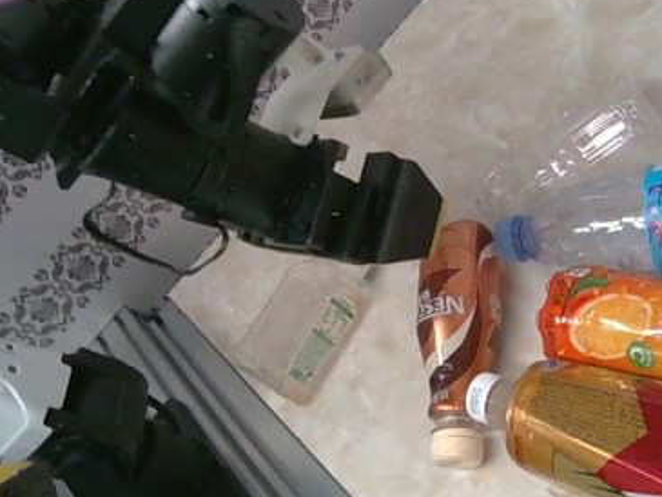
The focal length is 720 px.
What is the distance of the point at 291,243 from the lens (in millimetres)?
384

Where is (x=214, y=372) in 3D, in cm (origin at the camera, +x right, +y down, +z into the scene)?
(-10.6, 11.5, 68.1)

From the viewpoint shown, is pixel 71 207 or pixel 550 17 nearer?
pixel 550 17

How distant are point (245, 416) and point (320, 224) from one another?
0.975 ft

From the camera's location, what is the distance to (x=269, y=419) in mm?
593

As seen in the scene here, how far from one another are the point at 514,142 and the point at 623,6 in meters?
0.166

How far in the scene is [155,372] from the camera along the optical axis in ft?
2.435

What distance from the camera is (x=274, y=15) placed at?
30.5 centimetres

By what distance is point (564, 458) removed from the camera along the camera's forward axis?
34.7cm

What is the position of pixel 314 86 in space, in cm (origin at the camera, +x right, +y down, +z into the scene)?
(-0.9, -9.3, 40.8)

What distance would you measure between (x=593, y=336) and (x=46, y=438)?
1.168 feet

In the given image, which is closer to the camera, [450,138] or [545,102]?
[545,102]

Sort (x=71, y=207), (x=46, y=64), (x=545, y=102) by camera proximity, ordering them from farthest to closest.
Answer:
(x=71, y=207)
(x=545, y=102)
(x=46, y=64)

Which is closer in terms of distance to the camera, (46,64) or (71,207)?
(46,64)

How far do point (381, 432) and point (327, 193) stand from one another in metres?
0.211

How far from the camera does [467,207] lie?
0.589m

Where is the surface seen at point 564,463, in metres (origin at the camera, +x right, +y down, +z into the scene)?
(0.117, 0.107, 0.347)

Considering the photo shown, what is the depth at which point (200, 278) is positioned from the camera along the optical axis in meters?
0.792

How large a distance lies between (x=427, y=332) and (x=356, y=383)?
109 millimetres

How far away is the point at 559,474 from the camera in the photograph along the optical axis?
0.352 meters

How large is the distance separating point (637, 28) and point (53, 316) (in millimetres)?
673

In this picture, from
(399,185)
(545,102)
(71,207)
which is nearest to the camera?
(399,185)

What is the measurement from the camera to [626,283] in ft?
1.246
